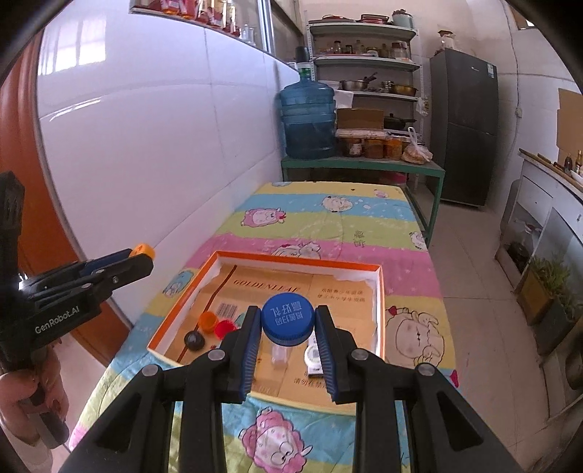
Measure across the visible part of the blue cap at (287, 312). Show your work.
Actual size: about 3.0 cm
Opposite edges: (287, 292), (287, 346)
Apparent size = 346 - 292 = 54 px
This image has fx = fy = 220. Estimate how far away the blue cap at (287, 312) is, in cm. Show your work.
Distance = focal length * actual size / apparent size = 220 * 3.0 / 54 = 12.2 cm
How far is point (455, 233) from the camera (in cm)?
131.7
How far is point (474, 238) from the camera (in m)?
1.246
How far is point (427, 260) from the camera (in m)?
0.384
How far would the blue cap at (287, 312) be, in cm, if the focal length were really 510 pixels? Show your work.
Distance = focal length * actual size / apparent size = 510 * 3.0 / 54 = 28.3 cm
